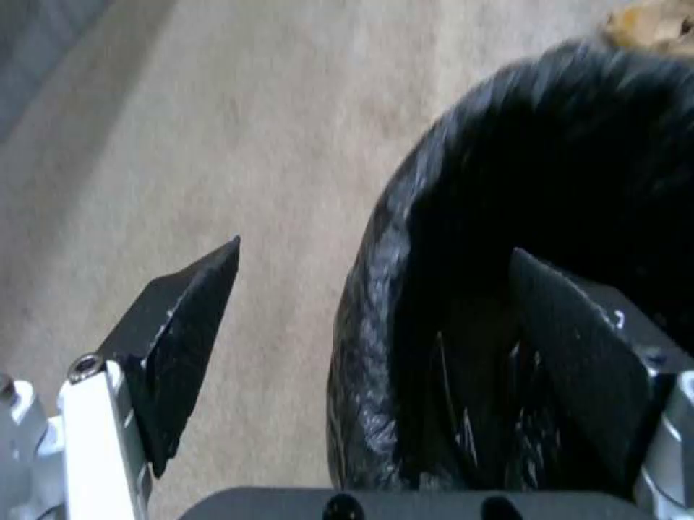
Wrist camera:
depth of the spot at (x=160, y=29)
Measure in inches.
The camera is 25.1 in from the spot at (x=160, y=29).
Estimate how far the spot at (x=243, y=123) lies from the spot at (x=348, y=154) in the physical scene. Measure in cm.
Close to 17.4 cm.
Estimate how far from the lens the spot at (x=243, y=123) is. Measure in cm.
The spot at (x=243, y=123) sits about 56.2 cm away.
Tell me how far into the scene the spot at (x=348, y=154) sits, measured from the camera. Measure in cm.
Looks like 54.7 cm.
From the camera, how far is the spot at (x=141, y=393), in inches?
I'd estimate 2.7 in.
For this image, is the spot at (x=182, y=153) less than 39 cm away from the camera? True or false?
False.
